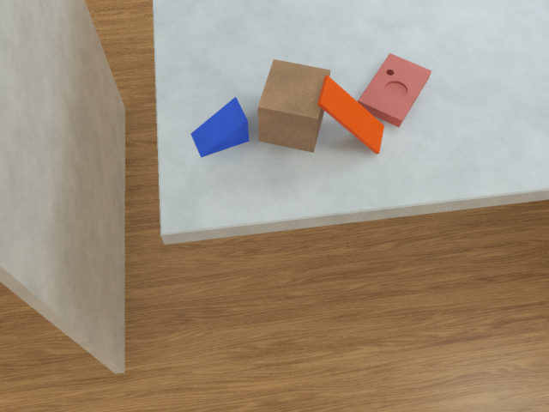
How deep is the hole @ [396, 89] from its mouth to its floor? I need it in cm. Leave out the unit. 0.4
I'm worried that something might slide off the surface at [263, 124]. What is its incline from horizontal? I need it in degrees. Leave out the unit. 90
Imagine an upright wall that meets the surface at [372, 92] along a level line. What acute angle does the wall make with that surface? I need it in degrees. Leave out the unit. 90
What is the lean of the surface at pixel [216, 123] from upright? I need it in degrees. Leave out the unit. 56
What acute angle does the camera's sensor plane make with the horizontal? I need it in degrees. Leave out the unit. 29
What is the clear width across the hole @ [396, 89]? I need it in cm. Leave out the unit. 3.1
